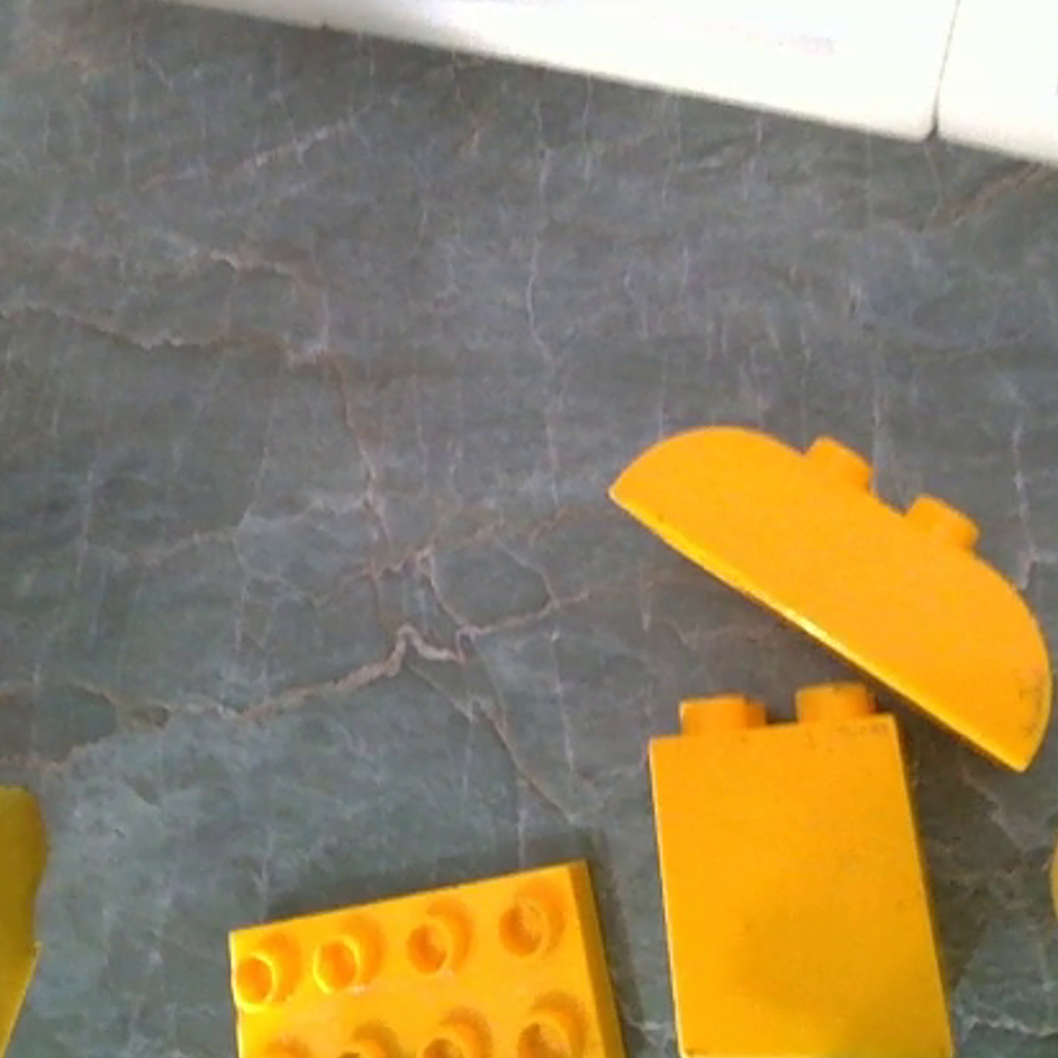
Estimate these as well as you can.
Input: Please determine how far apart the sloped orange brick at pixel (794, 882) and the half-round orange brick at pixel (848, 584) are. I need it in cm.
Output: About 4 cm.
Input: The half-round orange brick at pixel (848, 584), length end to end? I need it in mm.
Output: About 57 mm.
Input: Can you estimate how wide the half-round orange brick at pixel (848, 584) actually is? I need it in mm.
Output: About 20 mm.
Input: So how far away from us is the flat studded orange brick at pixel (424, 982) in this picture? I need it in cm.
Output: About 16 cm.
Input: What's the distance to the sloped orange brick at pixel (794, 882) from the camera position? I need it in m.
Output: About 0.12 m.
